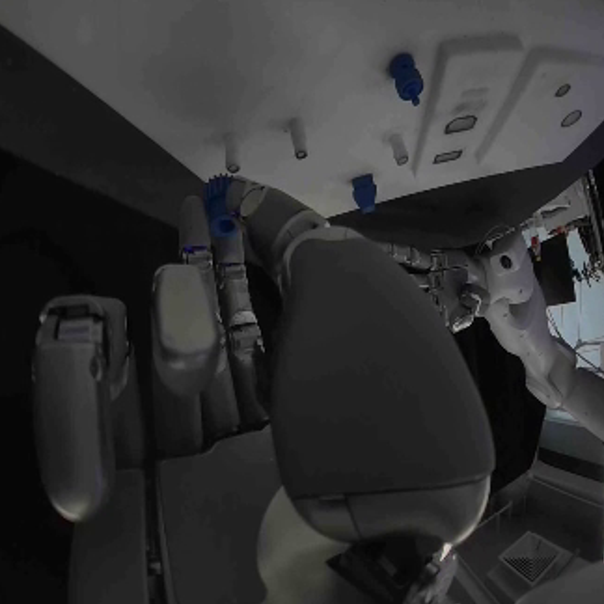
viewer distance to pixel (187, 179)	16.1 centimetres
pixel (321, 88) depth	11.1 centimetres
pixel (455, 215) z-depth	34.0 centimetres
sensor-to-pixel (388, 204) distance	27.0 centimetres
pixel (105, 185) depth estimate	13.5 centimetres
